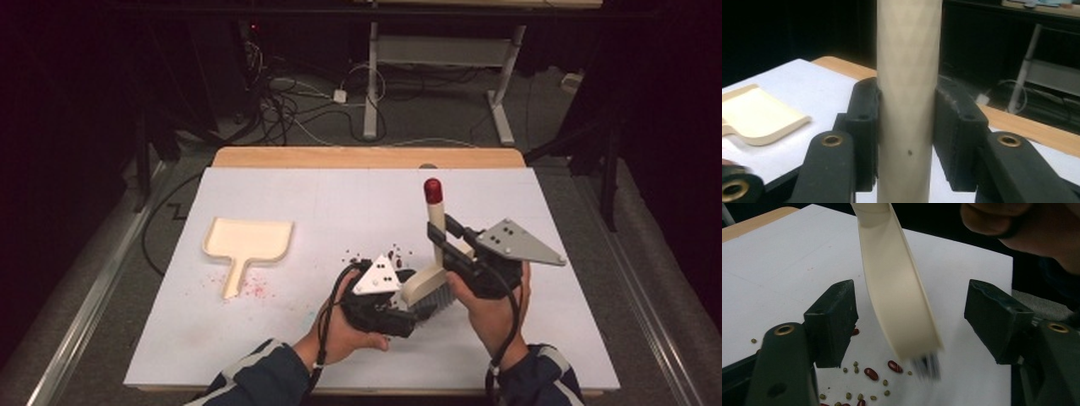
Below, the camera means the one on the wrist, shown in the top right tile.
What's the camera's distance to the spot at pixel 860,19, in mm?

Close to 1530 mm.

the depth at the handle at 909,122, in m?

0.094 m or so.

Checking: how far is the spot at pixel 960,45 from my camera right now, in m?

1.891 m or so.

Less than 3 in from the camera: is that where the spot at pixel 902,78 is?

No

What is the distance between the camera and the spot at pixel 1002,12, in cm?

106.2 cm.

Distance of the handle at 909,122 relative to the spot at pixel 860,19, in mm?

Somewhere around 1539 mm.

